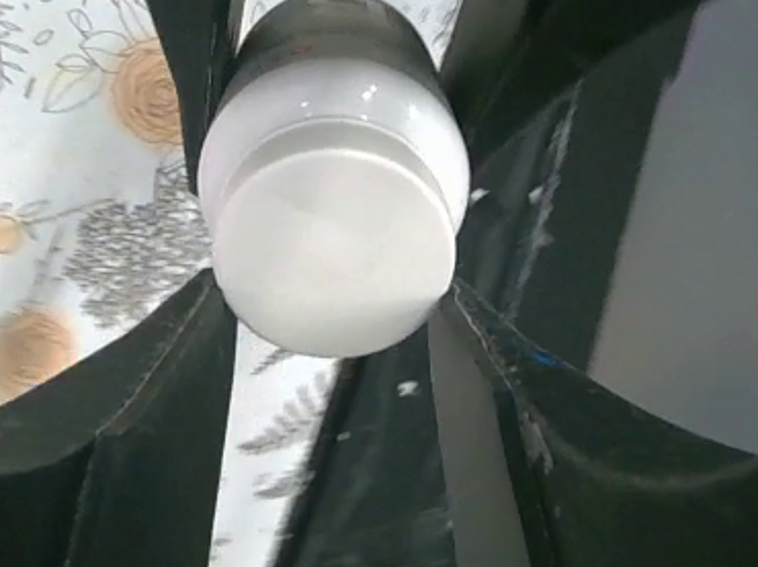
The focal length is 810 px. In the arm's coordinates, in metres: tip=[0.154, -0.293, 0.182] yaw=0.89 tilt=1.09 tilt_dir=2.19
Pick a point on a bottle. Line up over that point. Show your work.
Bottle: pixel (337, 166)
Where the gripper would land: (333, 290)
Offset right in the picture ≈ -0.013 m
Offset up in the picture ≈ 0.018 m
Picture right, in the arm's axes = (cos(yaw), sin(yaw)) = (cos(0.89), sin(0.89)) = (0.629, 0.777)
Picture up, in the arm's axes = (-sin(yaw), cos(yaw)) = (-0.777, 0.629)
Move = offset right · picture right + offset up · picture up = -0.013 · (0.629, 0.777) + 0.018 · (-0.777, 0.629) = (-0.022, 0.001) m
Goal = tip + move = (0.154, -0.293) + (-0.022, 0.001) = (0.132, -0.292) m
Length of the move = √((-0.022)² + 0.001²) = 0.022 m
Lined up already (within 0.02 m)? 0.022 ≥ 0.02, so no
